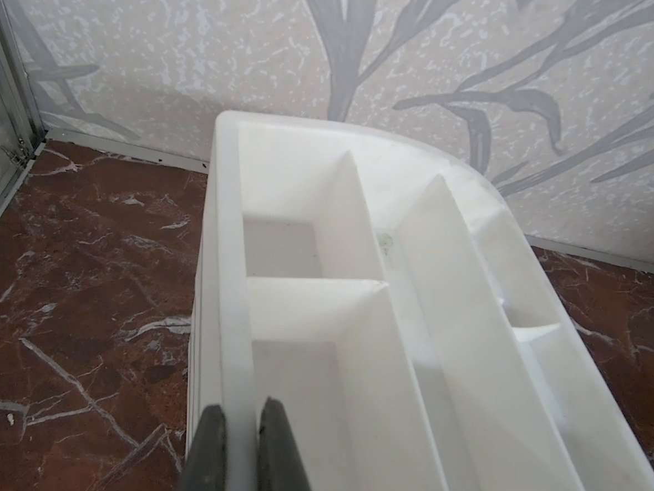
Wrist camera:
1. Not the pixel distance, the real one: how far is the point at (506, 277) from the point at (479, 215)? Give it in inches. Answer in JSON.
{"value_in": 1.3}
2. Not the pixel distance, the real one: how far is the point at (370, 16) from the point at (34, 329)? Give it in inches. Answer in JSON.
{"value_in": 16.7}
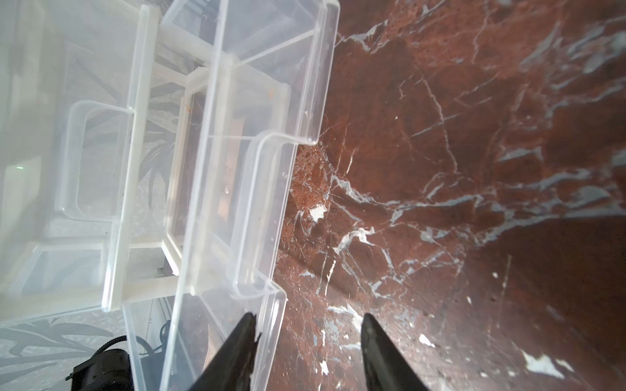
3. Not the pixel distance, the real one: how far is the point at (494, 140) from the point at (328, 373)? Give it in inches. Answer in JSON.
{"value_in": 7.8}
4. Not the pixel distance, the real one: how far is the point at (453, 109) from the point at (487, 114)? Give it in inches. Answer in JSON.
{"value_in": 0.7}
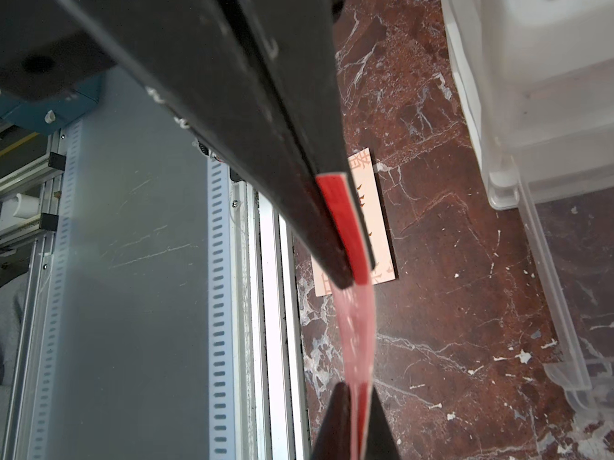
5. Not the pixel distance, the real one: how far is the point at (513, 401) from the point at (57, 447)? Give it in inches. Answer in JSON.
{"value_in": 25.7}
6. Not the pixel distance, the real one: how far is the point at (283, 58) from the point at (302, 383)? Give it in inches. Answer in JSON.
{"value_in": 13.9}
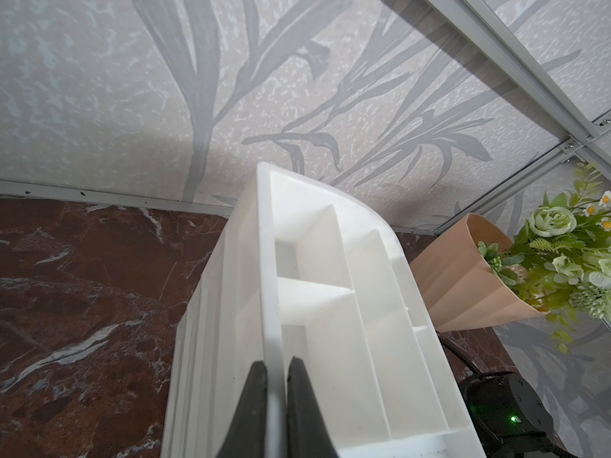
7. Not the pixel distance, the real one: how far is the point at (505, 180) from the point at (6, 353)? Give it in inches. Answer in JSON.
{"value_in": 41.6}
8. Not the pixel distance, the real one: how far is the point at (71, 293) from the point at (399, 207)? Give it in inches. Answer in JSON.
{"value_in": 27.5}
